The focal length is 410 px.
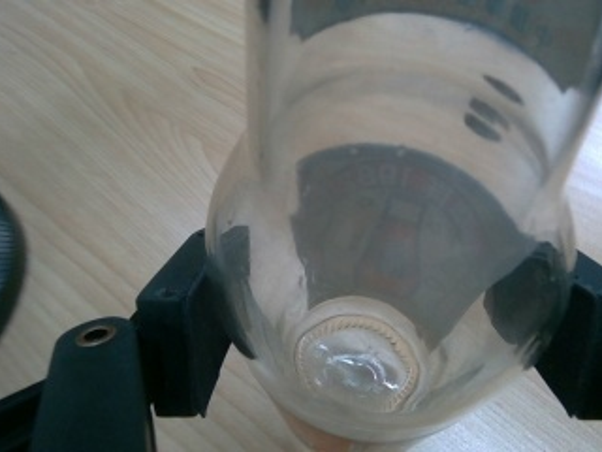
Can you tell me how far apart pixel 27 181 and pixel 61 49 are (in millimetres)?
153

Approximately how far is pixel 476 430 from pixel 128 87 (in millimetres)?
343

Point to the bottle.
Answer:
[405, 177]

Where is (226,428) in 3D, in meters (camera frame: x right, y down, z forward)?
(-0.035, 0.097, 0.200)

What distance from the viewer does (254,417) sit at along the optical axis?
201 millimetres

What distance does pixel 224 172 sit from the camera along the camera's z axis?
0.285 meters

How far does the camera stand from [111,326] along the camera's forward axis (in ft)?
0.227

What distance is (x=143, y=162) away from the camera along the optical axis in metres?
0.296

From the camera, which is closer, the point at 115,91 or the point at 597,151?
the point at 597,151

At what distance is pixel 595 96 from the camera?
30.6 cm

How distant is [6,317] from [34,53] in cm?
25.5

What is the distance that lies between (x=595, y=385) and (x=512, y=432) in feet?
0.478

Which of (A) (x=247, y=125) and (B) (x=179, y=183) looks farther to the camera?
(A) (x=247, y=125)

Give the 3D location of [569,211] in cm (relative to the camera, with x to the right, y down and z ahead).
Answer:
(17.0, -0.9, 24.6)

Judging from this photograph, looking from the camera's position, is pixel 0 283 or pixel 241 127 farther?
pixel 241 127

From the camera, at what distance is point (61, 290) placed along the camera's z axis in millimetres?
245

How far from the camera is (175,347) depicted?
0.236ft

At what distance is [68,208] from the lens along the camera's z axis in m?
0.279
